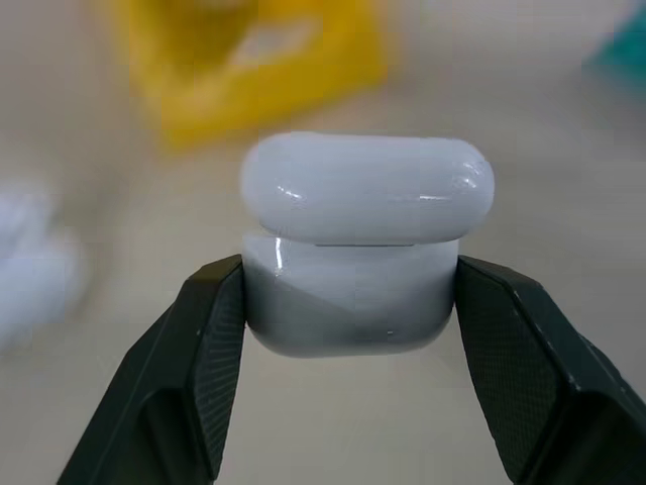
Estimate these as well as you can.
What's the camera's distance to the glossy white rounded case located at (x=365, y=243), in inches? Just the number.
3.1
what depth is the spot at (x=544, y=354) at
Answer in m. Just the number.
0.061
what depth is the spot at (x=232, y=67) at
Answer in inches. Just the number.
6.8
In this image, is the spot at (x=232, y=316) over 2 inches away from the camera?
yep
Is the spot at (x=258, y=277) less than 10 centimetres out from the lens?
yep
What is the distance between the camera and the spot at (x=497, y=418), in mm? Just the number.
74
